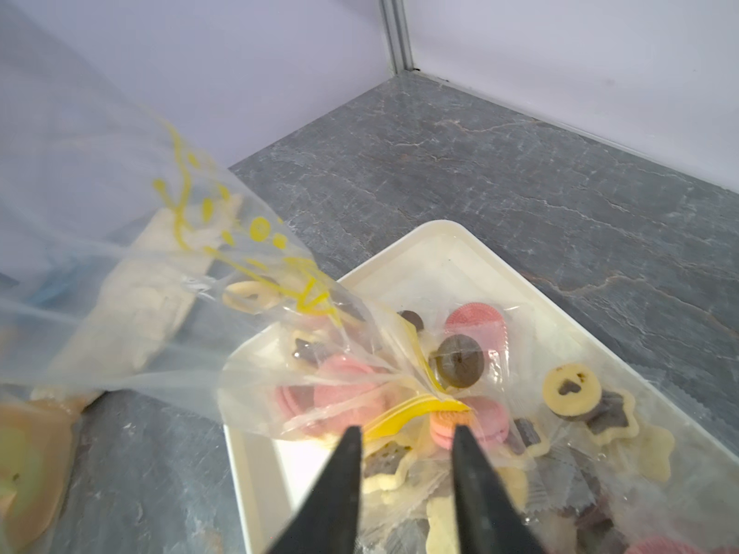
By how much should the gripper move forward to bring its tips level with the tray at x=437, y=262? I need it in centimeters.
18.8 centimeters

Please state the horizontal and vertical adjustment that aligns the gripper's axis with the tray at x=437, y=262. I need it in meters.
right 0.028 meters, then down 0.031 meters

